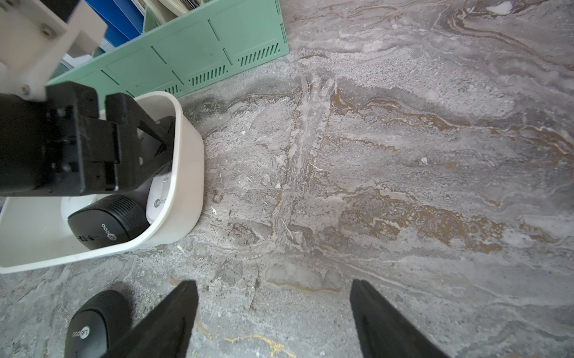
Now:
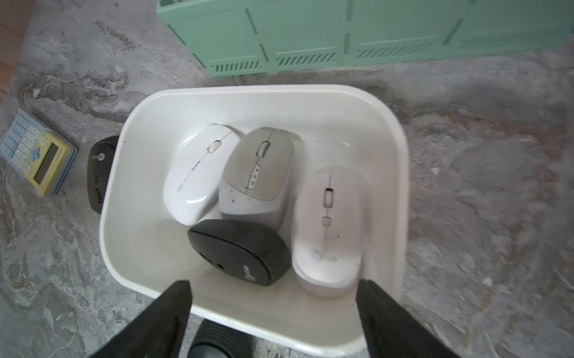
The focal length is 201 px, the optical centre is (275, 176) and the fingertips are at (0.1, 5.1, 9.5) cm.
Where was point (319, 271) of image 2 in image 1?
[157, 213]
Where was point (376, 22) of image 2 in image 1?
[182, 61]
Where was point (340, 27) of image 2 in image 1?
[165, 68]
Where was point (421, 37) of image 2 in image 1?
[214, 63]
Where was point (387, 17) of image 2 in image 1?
[185, 57]
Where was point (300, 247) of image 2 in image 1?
[148, 203]
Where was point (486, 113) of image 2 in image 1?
[264, 93]
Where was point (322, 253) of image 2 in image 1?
[160, 199]
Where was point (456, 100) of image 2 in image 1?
[249, 91]
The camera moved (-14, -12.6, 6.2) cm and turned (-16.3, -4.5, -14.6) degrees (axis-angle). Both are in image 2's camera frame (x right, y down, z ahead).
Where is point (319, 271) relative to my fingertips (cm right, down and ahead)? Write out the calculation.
In image 1: (157, 213)
Lens distortion: small
Corrected for the turn = (157, 213) rotated by (16.3, 4.5, 14.6) degrees = (178, 128)
Disparity in y = 128 − 271 = -143 px
Pixels from centre = 128 − 176 = -48 px
Depth = (focal length × move down − pixels from centre × move ahead) ÷ disparity = (201 × (-12.6) − (-48) × 6.2) ÷ (-143) = (-2532.6 − (-297.6)) ÷ (-143) = -2235 ÷ (-143) = 15.6 cm
Right of the camera ≈ 3.4 cm
Down from the camera ≈ 6.9 cm
Offset = (right, down, depth) − fingertips = (3.4, 6.9, 15.6) − (0.1, 5.1, 9.5) = (3.3, 1.8, 6.1) cm
Would the fingertips close on that exact spot? no
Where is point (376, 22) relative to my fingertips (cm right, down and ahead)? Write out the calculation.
In image 1: (182, 61)
Lens distortion: small
Corrected for the turn = (182, 61) rotated by (16.3, 4.5, 14.6) degrees = (226, -51)
Disparity in x = 226 − 376 = -150 px
Pixels from centre = 226 − 275 = -49 px
Depth = (focal length × move right − pixels from centre × move ahead) ÷ disparity = (201 × (-14) − (-49) × 6.2) ÷ (-150) = (-2814 − (-303.8)) ÷ (-150) = -2510.2 ÷ (-150) = 16.7 cm
Right of the camera ≈ 8.4 cm
Down from the camera ≈ -12.0 cm
Offset = (right, down, depth) − fingertips = (8.4, -12.0, 16.7) − (0.1, 5.1, 9.5) = (8.3, -17.1, 7.2) cm
Would the fingertips close on that exact spot? no
